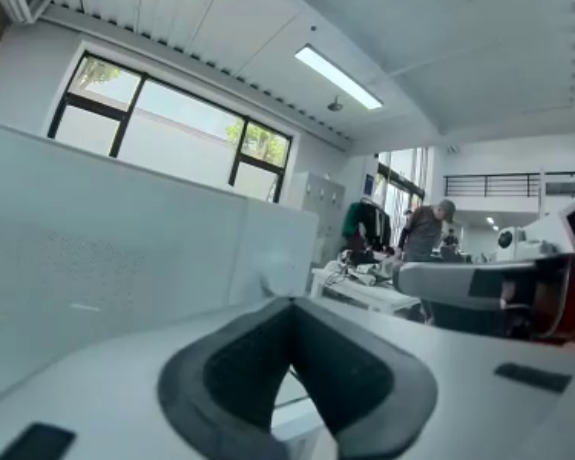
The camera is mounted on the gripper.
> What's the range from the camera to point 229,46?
7.1 feet
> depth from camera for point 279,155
12.7 feet
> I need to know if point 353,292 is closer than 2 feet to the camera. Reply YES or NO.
NO
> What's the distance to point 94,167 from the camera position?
0.4 feet
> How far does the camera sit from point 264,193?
12.7 feet
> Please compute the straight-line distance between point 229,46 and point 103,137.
6.4 feet
